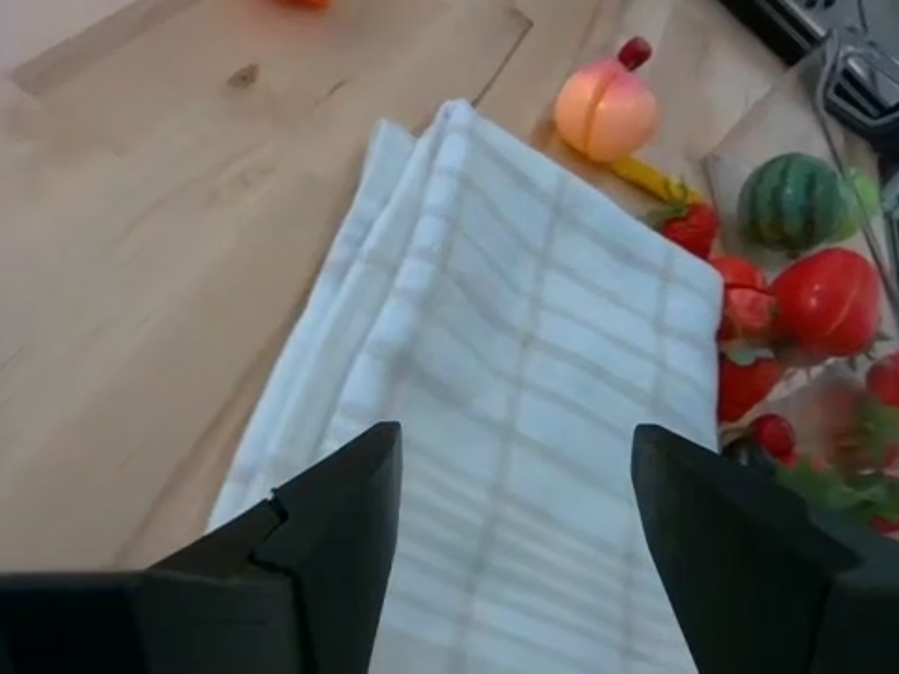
left/right distance from the fingertips to the strawberry at x=748, y=371 -> right 126 millimetres
Depth reading at the white checked cloth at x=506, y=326? -> 227 millimetres
Depth to the strawberry at x=748, y=371, please. -> 291 millimetres
